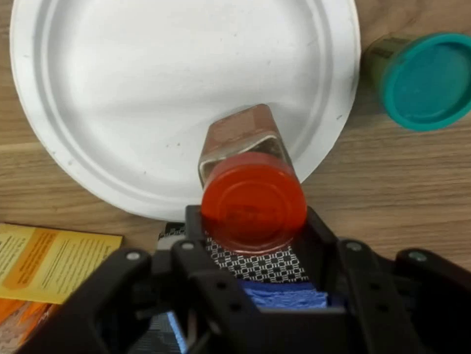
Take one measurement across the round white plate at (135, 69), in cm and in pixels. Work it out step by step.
Real size ≈ 21.9 cm
Edges: (24, 110), (350, 110)
Apparent size = 350 − 24 = 326 px
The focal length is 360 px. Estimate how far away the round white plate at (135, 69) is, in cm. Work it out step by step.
Distance = focal length × real size / apparent size = 360 × 21.9 / 326 = 24.2 cm
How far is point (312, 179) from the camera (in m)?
0.28
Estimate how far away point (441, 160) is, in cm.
26.5
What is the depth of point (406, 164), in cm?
26.9
